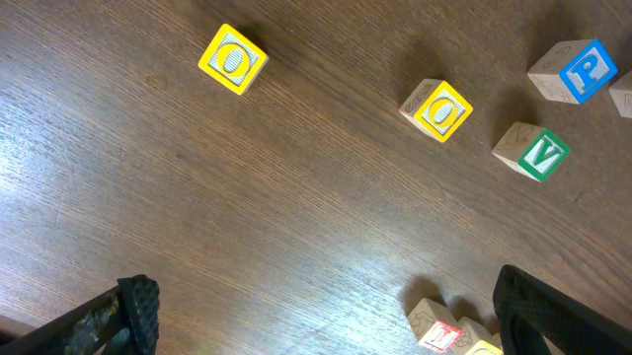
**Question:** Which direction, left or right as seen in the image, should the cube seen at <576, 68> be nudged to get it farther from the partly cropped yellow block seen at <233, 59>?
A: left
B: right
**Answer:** B: right

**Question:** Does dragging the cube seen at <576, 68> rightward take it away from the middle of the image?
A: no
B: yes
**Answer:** B: yes

